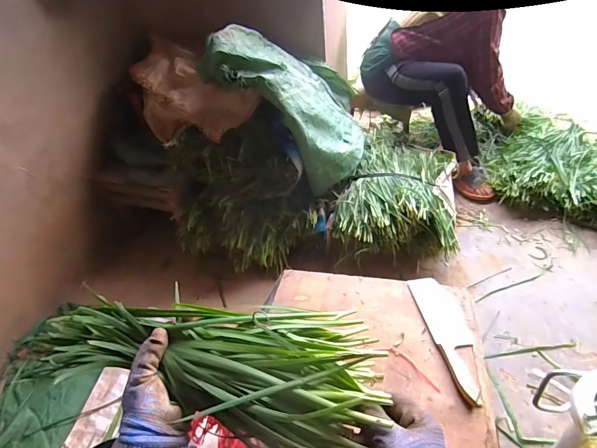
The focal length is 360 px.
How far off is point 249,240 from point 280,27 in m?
0.860

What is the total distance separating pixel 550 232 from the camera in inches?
50.33

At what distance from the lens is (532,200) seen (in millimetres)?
1320

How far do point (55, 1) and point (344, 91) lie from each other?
1.011 meters

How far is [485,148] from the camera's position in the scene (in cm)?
172.1

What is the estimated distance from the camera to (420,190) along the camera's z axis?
3.768 feet

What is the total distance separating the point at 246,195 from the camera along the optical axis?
3.924 feet

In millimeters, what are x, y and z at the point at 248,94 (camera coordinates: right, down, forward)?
(-155, -397, 1096)

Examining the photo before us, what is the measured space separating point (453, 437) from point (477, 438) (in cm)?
3.6

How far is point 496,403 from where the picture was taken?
2.859 ft

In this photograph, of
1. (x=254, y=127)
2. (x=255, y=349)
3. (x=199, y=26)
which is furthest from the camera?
(x=199, y=26)

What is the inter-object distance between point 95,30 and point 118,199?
61.5 cm

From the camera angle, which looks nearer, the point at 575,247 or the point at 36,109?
the point at 36,109

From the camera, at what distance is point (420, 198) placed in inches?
44.39

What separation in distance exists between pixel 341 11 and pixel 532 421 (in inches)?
64.19

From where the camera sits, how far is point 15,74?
99.9cm

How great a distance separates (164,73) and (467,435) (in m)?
1.332

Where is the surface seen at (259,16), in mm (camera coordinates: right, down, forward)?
(-152, -809, 1399)

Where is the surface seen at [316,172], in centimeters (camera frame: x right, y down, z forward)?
(5.7, -16.3, 112.5)

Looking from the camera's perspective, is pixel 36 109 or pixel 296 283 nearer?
pixel 296 283

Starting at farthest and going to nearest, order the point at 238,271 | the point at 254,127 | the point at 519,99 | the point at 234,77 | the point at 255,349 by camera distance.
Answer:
1. the point at 519,99
2. the point at 238,271
3. the point at 254,127
4. the point at 234,77
5. the point at 255,349

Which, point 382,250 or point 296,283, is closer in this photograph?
point 296,283

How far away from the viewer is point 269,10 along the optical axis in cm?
138.3
